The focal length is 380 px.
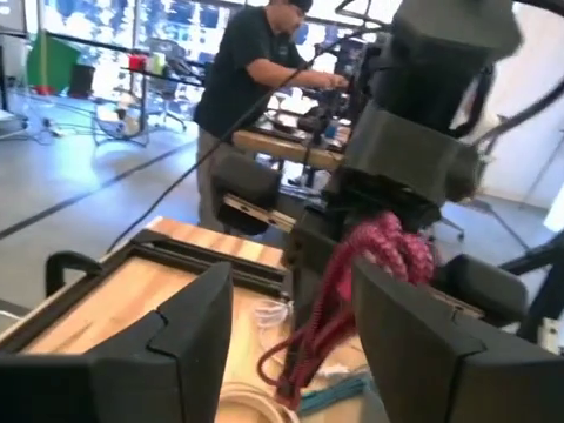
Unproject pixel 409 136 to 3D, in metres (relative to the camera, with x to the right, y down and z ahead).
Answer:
(0.060, -0.035, 0.184)

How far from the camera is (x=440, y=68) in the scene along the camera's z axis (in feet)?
0.662

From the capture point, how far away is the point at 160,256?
0.737 m

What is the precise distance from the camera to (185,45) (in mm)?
4417

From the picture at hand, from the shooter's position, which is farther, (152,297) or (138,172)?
(138,172)

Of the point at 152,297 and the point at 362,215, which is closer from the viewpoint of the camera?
the point at 362,215

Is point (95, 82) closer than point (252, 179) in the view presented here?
No

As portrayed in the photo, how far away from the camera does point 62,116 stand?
179.10 inches

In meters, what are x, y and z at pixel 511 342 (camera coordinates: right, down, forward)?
(0.038, 0.022, 0.064)

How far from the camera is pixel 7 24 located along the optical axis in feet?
11.904

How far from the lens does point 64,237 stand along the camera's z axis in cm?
232.7

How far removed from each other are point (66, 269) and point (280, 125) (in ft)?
5.218

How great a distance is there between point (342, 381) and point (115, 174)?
3.362m

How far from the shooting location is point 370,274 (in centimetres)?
9.6

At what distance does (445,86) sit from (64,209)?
2.965m

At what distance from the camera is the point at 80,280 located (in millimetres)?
613

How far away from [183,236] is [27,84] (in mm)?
4735
